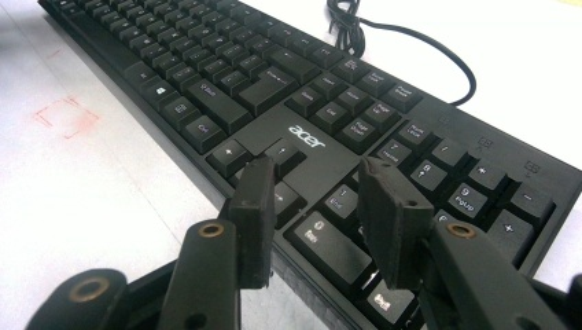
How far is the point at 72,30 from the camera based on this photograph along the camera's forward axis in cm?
25.1

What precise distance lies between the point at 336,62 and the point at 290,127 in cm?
6.4

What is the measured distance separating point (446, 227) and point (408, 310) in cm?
5.4

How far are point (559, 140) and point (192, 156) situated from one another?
0.710ft

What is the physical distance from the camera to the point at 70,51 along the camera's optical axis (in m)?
0.26

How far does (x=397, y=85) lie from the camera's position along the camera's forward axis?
0.18 m

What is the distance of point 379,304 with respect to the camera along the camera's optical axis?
0.353 ft

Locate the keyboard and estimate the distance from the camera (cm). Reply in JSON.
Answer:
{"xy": [240, 68], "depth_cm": 19.6}

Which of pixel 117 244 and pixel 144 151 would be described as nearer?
pixel 117 244

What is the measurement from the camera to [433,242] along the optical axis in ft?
0.23

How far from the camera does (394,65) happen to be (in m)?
0.23

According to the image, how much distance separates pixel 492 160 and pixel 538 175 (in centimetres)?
2.0

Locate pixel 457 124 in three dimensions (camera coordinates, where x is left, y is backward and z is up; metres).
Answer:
(-0.091, -0.161, 0.022)

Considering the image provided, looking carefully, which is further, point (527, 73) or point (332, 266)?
point (527, 73)

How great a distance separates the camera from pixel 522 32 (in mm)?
254

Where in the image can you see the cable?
[426,36]

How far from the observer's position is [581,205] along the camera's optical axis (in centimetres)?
15.1

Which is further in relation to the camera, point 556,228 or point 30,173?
point 30,173

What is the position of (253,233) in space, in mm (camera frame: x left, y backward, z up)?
(9, -74, -17)
